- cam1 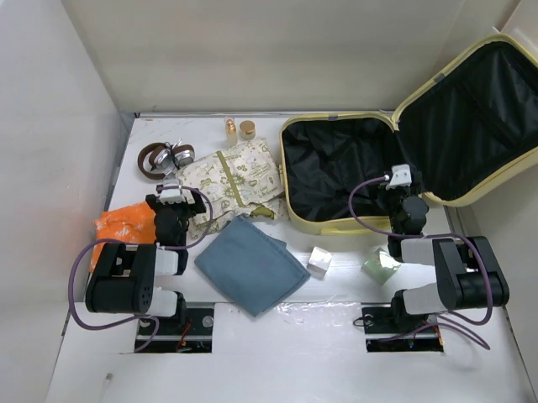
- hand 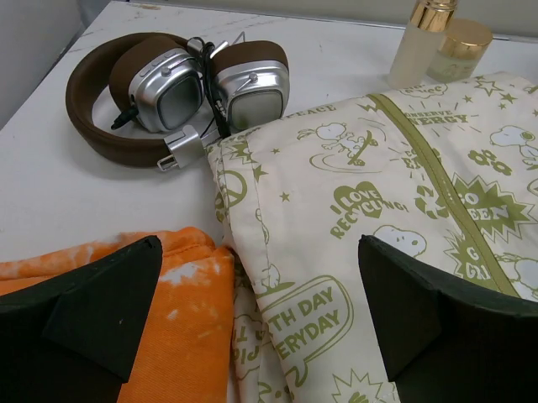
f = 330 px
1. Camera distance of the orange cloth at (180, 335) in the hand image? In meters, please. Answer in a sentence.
The orange cloth at (180, 335) in the hand image has a depth from the camera of 0.171 metres.
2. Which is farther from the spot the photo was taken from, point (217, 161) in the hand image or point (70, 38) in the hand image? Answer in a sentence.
In terms of distance to the camera, between point (217, 161) in the hand image and point (70, 38) in the hand image the larger belongs to point (70, 38) in the hand image.
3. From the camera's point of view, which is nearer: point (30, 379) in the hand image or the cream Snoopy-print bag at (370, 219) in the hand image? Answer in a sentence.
From the camera's viewpoint, the closer of point (30, 379) in the hand image and the cream Snoopy-print bag at (370, 219) in the hand image is point (30, 379) in the hand image.
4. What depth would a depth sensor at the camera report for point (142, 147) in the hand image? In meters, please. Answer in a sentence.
The scene depth at point (142, 147) in the hand image is 0.256 metres.
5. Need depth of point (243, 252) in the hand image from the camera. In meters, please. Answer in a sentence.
Looking through the camera, point (243, 252) in the hand image is about 0.195 metres away.
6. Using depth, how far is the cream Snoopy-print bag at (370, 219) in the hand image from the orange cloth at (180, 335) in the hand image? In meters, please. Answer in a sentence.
Taking depth into account, the cream Snoopy-print bag at (370, 219) in the hand image and the orange cloth at (180, 335) in the hand image are 0.130 metres apart.
